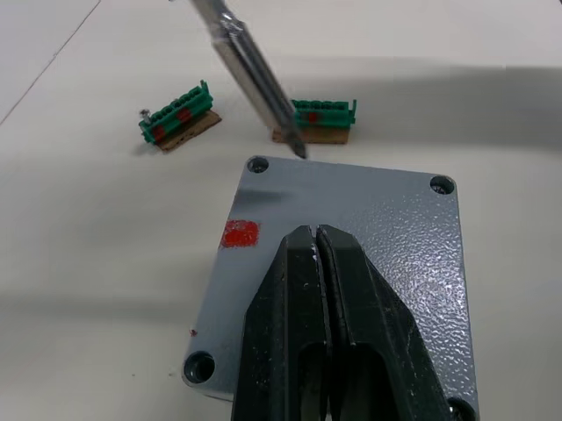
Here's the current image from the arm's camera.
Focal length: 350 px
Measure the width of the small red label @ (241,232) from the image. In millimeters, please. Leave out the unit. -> 11
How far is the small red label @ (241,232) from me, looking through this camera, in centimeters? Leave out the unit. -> 10.5
